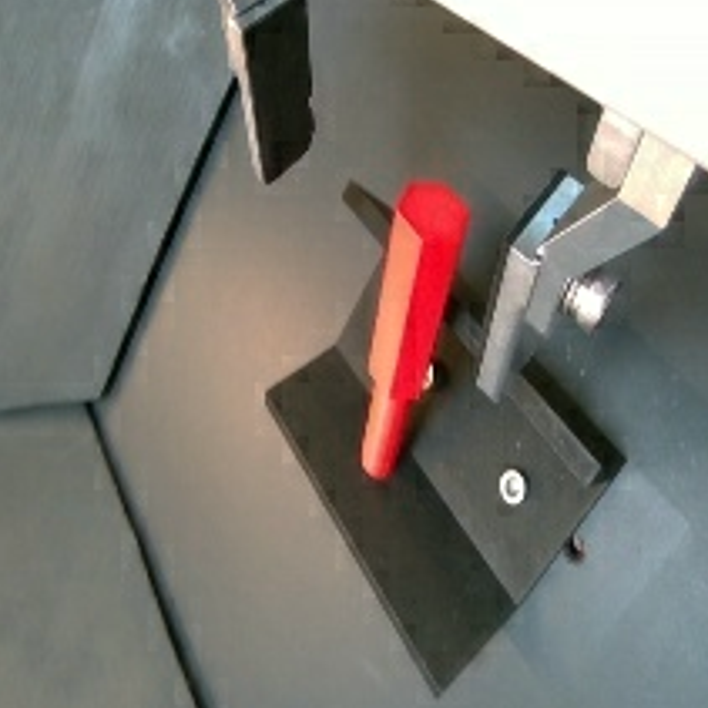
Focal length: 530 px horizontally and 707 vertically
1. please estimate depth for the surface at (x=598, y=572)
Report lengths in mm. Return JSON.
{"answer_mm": 189}
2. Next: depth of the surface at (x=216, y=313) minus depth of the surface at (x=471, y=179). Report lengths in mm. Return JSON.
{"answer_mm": 91}
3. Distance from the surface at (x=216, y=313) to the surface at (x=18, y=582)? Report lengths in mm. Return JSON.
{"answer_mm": 181}
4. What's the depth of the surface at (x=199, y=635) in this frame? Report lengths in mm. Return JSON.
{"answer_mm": 308}
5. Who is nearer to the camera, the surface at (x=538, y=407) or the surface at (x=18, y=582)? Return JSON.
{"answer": "surface at (x=538, y=407)"}
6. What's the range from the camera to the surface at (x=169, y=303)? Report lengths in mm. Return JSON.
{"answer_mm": 349}
